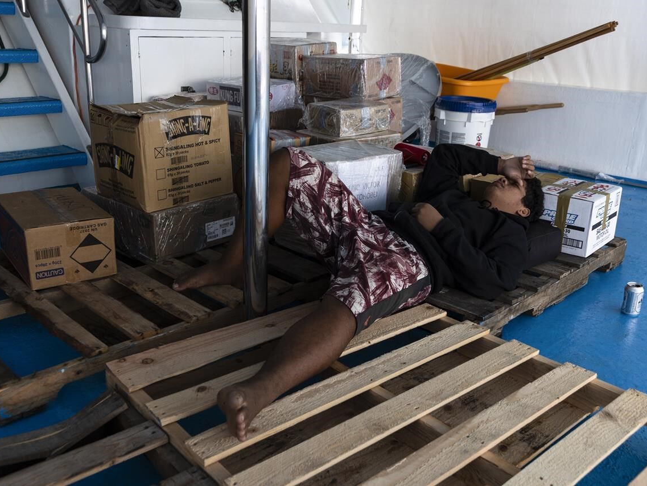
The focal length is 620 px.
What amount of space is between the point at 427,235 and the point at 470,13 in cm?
451

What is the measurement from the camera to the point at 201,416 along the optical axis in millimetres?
1924

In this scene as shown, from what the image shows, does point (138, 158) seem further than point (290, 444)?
Yes

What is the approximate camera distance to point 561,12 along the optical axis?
548cm

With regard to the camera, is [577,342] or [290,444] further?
[577,342]

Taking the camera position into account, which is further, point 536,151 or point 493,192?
point 536,151

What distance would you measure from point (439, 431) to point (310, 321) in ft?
1.58

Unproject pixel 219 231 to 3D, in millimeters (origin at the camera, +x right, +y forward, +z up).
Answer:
(-495, 2979, 57)

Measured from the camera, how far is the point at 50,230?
7.74ft

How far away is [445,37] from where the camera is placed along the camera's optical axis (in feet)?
20.8

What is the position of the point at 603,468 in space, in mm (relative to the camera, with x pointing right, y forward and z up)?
(807, 1781, -648)

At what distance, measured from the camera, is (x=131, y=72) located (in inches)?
141

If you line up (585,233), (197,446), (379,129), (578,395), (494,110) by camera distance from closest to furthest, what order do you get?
(197,446) → (578,395) → (585,233) → (379,129) → (494,110)

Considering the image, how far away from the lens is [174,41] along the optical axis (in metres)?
3.76

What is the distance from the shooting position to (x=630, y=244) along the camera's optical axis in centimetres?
372

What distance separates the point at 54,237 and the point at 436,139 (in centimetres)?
338

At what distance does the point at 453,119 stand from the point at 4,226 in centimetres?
329

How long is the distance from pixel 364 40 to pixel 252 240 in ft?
18.7

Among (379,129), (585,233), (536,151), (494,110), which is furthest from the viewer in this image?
(536,151)

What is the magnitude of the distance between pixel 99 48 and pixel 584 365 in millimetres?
2973

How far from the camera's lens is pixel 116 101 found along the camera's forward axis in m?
3.79

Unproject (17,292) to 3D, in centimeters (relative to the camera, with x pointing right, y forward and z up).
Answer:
(-117, 239, -19)

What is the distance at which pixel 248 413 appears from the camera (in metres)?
1.53
